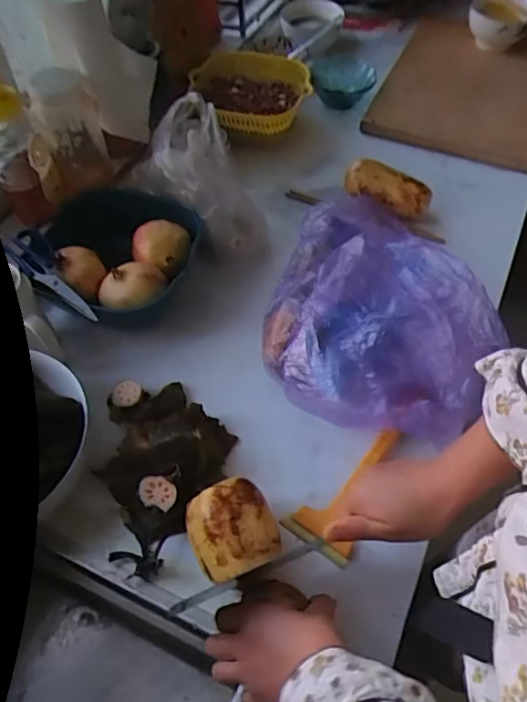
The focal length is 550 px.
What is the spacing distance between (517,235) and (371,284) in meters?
0.41

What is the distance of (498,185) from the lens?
0.87 meters

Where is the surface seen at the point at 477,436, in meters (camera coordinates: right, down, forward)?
(0.176, 0.070, 0.454)

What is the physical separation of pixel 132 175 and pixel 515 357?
1.913 feet

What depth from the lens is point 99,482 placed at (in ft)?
1.89

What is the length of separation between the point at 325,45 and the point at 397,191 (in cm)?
40.1

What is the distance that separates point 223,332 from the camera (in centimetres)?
72.0

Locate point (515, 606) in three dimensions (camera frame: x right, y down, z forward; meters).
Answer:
(0.101, 0.102, 0.220)

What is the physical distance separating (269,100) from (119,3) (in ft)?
0.87

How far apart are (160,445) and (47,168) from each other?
1.290ft

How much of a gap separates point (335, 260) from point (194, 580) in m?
0.36

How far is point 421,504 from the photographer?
0.46 metres

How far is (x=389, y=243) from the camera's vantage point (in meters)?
0.75

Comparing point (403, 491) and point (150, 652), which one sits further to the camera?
point (150, 652)

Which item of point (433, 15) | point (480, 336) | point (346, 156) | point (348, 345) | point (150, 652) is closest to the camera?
point (348, 345)

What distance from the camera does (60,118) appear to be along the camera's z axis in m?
0.69

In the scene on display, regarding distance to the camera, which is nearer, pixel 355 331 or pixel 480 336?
pixel 355 331

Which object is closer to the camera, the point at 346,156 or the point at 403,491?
the point at 403,491

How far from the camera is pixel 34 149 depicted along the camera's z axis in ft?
2.26

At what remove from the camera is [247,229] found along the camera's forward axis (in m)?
0.75

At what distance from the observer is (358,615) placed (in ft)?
1.75

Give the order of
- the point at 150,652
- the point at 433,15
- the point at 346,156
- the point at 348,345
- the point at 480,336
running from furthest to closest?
the point at 433,15, the point at 346,156, the point at 150,652, the point at 480,336, the point at 348,345

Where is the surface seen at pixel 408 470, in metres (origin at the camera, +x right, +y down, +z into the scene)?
(0.129, 0.106, 0.487)
